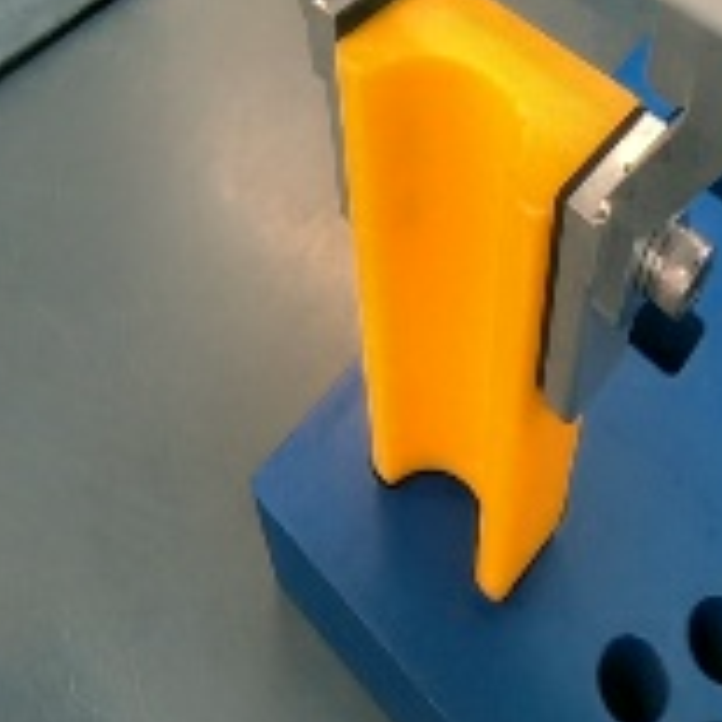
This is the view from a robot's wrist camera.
Q1. I want to know how far the point at <393, 109> is from the camera.
a. 3 cm
b. 14 cm
c. 27 cm
d. 7 cm
A1. b. 14 cm

Q2. If you measured straight from the point at <123, 607> to the point at <393, 109> with a ruler, what would you get?
a. 7 cm
b. 11 cm
c. 17 cm
A2. c. 17 cm

Q3. I need to know: is the point at <593, 81> nearer the camera than the point at <123, 607> is?
a. Yes
b. No
A3. a. Yes

Q4. Okay, the point at <146, 34> versus the point at <211, 500>: which one's closer to the camera?
a. the point at <146, 34>
b. the point at <211, 500>
A4. b. the point at <211, 500>

Q5. Depth to the point at <281, 486>, please.
a. 21 cm
b. 36 cm
A5. a. 21 cm

